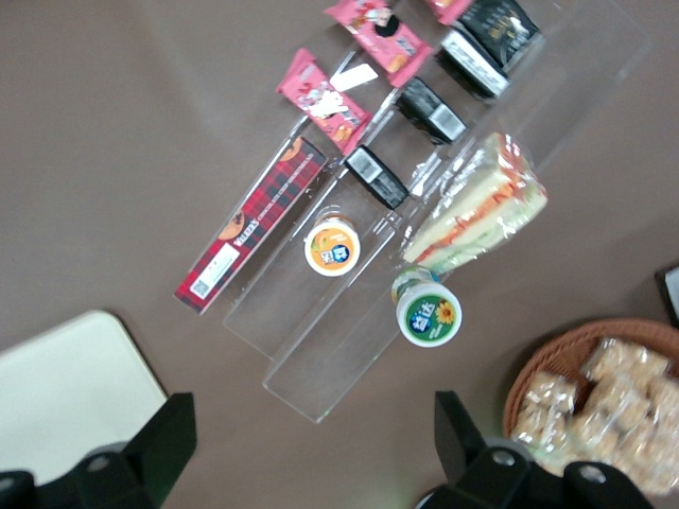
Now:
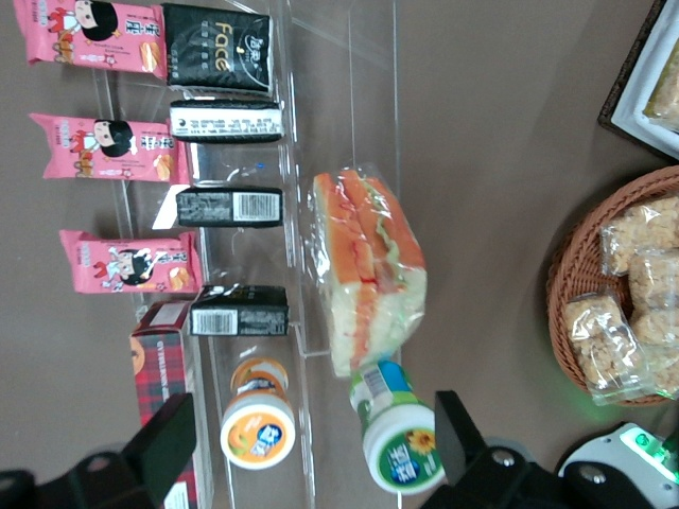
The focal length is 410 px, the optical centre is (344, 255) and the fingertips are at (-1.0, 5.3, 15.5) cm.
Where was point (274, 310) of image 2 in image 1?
[401, 188]
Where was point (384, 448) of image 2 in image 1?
[423, 297]
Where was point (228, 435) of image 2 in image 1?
[318, 232]
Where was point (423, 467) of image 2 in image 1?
[431, 329]
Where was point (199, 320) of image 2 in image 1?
[357, 156]
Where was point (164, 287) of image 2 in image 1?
[330, 131]
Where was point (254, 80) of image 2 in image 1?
[501, 55]
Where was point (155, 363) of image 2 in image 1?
[297, 164]
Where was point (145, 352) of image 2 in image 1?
[298, 153]
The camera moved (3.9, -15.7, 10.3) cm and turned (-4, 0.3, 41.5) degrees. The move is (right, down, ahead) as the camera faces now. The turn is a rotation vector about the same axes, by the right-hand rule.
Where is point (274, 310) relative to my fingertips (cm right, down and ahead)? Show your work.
Same point in image 1: (401, 188)
Lens distortion: small
With the camera's turn undone = (401, 188) rotated by (4, -0.3, -41.5) degrees = (330, 140)
Shift in y = 140 - 310 = -170 px
Pixels from centre = 140 - 255 = -115 px
Depth = (focal length * move down - pixels from centre * move ahead) / shift = (410 * (-15.7) - (-115) * 10.3) / (-170) = (-6437 - (-1184.5)) / (-170) = -5252.5 / (-170) = 30.9 cm
Right of the camera = (x - centre x) * depth / focal length = (274 - 344) * 30.9 / 410 = -5.3 cm
Down from the camera = (y - centre y) * depth / focal length = (310 - 255) * 30.9 / 410 = 4.1 cm
From the fingertips = (right, down, depth) - fingertips = (-5.3, 4.1, 30.9) - (-1.0, 5.3, 15.5) = (-4.3, -1.2, 15.4) cm
If I closed now, would that point be between the fingertips? no
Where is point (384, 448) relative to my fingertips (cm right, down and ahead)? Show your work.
Same point in image 1: (423, 297)
Lens distortion: small
With the camera's turn undone = (423, 297) rotated by (4, -0.3, -41.5) degrees = (419, 209)
Shift in y = 209 - 448 = -239 px
Pixels from centre = 209 - 255 = -46 px
Depth = (focal length * move down - pixels from centre * move ahead) / shift = (410 * (-15.7) - (-46) * 10.3) / (-239) = (-6437 - (-473.8)) / (-239) = -5963.2 / (-239) = 25.0 cm
Right of the camera = (x - centre x) * depth / focal length = (384 - 344) * 25.0 / 410 = 2.4 cm
Down from the camera = (y - centre y) * depth / focal length = (448 - 255) * 25.0 / 410 = 11.8 cm
From the fingertips = (right, down, depth) - fingertips = (2.4, 11.8, 25.0) - (-1.0, 5.3, 15.5) = (3.4, 6.5, 9.5) cm
If I closed now, would that point be between the fingertips? no
